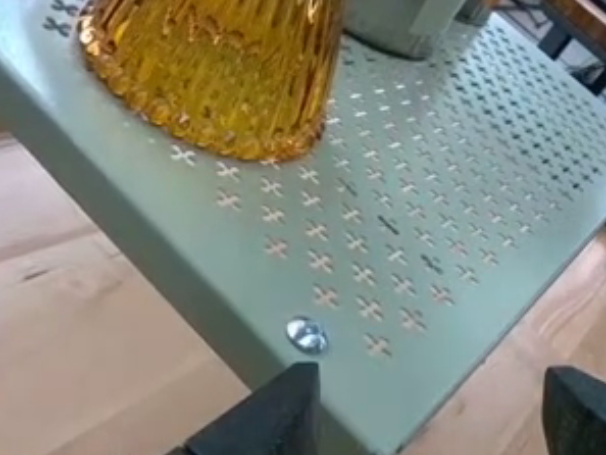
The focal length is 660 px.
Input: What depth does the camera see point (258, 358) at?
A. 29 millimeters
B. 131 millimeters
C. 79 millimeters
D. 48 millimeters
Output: B
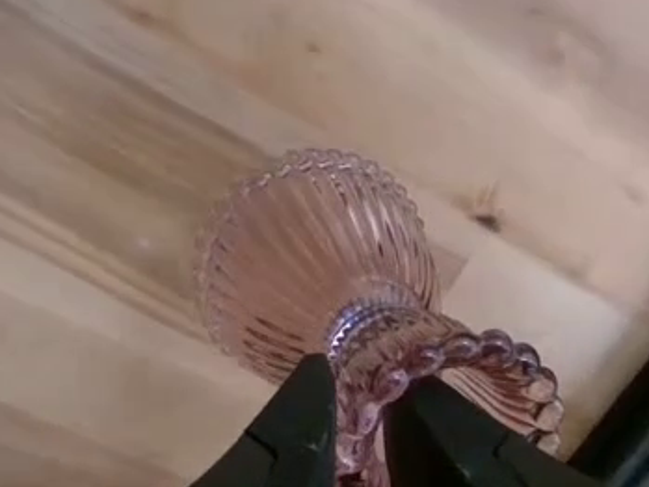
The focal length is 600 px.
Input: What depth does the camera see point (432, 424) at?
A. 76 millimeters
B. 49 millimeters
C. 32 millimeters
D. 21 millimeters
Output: A
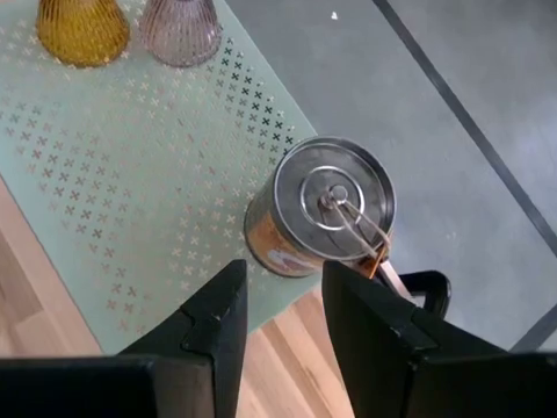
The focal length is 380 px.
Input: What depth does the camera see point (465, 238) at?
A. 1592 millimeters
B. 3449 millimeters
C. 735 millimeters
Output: A
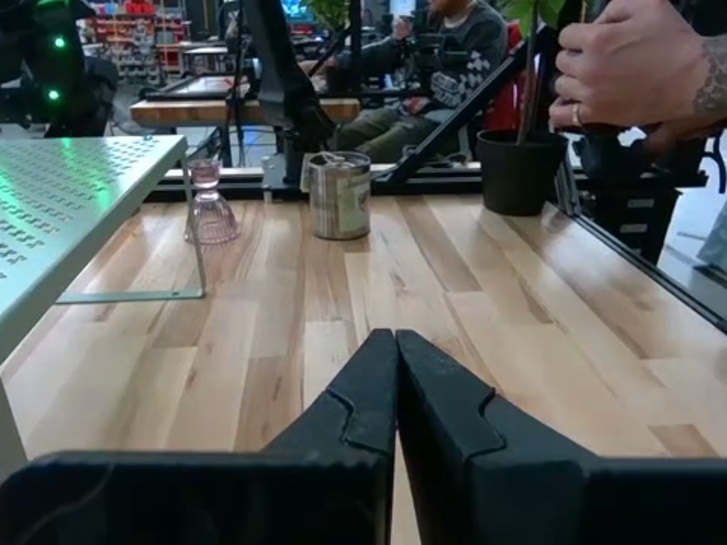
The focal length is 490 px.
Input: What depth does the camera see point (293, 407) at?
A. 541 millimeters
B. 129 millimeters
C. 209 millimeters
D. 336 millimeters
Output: D
